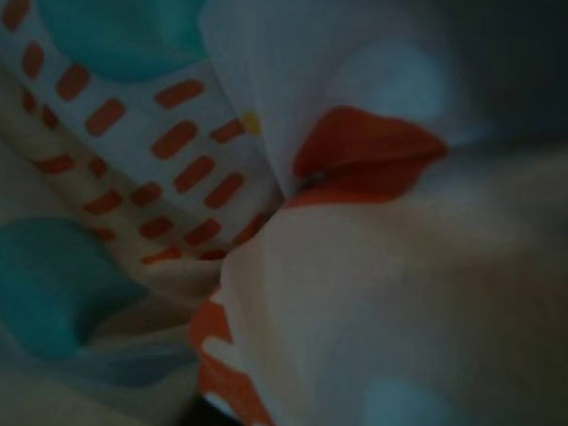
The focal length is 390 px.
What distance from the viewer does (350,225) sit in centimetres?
7.5

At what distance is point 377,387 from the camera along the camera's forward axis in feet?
0.229

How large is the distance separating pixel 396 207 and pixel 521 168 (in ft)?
0.081

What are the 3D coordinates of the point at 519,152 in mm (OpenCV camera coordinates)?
(47, -12, 76)

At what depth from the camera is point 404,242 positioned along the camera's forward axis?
0.232ft

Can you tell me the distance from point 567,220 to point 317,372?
5.1 centimetres

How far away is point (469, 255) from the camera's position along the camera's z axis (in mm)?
67

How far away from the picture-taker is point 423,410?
0.071 meters

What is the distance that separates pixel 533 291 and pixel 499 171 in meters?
0.024

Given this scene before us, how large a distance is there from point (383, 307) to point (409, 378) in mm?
14

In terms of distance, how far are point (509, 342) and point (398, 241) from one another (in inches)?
0.92

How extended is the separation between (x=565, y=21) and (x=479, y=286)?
0.209 feet

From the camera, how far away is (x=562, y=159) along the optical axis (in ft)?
0.236

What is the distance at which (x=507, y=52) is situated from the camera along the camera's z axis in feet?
0.275

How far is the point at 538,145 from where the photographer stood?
0.250 feet

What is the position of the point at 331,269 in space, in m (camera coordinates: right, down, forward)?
(0.009, 0.011, 0.073)

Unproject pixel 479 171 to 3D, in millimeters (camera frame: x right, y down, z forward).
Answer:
(38, -8, 75)

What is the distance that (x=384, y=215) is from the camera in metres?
0.075
